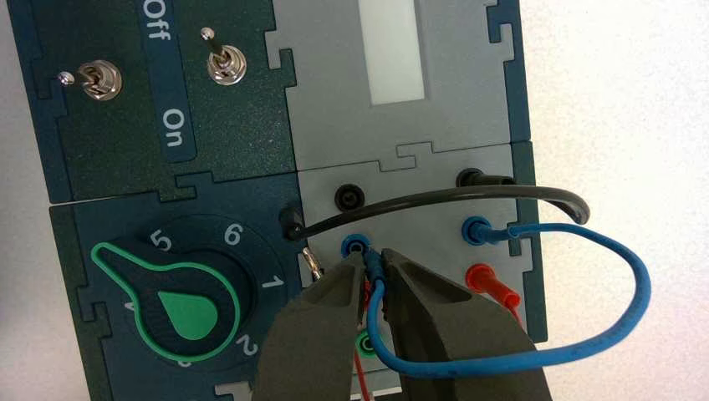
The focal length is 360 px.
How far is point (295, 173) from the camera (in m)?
0.159
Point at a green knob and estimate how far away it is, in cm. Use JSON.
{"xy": [189, 312], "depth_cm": 14.0}
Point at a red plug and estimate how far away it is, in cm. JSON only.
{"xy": [489, 282], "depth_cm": 15.4}
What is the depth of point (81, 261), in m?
0.156
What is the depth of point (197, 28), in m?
0.151
